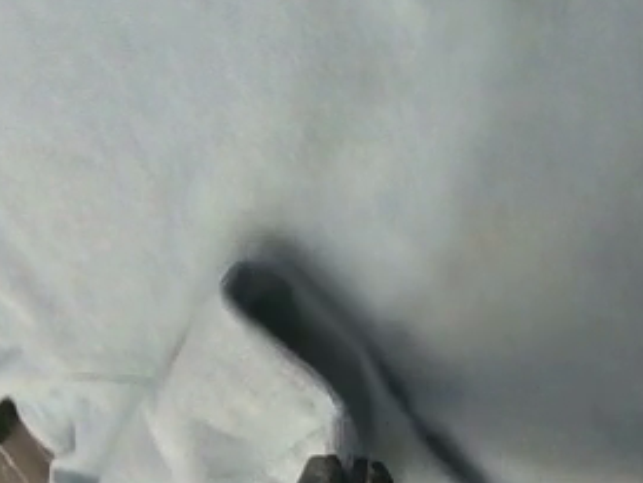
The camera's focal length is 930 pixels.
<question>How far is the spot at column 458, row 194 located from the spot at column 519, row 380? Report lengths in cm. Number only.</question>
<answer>3.1</answer>
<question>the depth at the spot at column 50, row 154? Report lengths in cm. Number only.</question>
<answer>18.4</answer>
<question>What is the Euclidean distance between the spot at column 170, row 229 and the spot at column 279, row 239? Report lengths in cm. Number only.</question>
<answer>3.0</answer>
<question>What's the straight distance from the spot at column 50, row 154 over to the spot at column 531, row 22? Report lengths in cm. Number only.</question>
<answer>11.2</answer>
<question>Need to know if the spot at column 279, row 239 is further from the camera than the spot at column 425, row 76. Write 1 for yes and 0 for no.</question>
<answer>1</answer>
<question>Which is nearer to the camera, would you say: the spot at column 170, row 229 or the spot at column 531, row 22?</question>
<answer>spot at column 531, row 22</answer>
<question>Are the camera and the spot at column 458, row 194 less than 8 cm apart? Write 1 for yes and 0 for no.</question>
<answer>0</answer>
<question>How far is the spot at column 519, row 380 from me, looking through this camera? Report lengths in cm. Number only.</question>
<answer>13.3</answer>
